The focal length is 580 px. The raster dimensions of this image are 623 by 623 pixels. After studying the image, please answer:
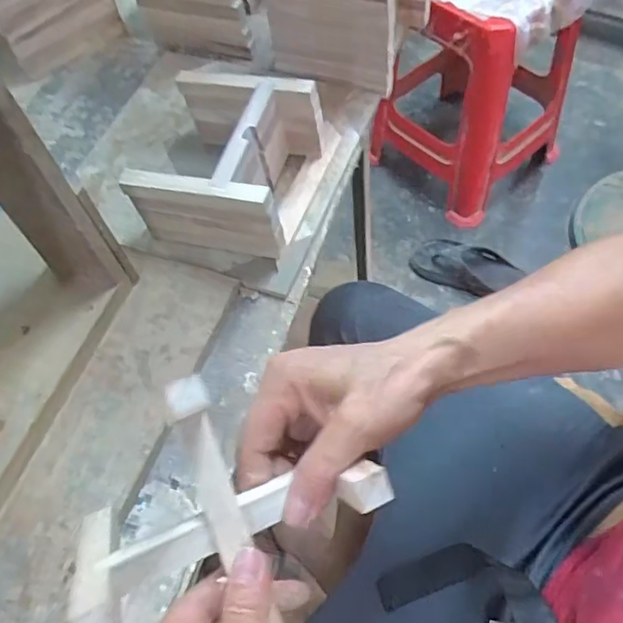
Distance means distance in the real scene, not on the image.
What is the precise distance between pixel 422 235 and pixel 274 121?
80.5 cm

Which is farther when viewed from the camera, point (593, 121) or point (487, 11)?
point (593, 121)

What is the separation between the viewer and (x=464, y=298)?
126.4 centimetres

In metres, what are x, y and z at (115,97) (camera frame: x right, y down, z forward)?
(-0.248, -0.271, 0.734)

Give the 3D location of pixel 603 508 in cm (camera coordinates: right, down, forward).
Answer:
(22.9, 15.4, 45.3)

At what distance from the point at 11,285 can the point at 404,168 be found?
1.03 metres

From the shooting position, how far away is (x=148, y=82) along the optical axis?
2.347ft

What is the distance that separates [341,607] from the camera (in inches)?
19.32

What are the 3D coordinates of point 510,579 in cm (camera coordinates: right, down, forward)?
(14.0, 18.8, 40.6)

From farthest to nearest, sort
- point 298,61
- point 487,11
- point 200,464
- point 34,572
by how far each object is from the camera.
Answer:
point 487,11
point 298,61
point 34,572
point 200,464

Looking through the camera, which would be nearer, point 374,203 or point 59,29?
point 59,29

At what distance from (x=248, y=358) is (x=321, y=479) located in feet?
0.81

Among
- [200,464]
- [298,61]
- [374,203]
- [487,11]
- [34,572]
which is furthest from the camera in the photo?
[374,203]

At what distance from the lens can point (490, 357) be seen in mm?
363

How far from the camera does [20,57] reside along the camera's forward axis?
721 mm

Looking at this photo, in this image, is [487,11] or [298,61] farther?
[487,11]

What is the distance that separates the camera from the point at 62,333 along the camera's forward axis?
1.720 ft

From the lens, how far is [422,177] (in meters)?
1.37

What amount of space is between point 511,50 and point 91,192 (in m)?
0.79

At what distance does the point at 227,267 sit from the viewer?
23.06 inches

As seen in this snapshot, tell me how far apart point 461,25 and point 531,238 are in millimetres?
497

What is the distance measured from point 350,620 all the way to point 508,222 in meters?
1.07

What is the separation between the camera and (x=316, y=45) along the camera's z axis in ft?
2.22
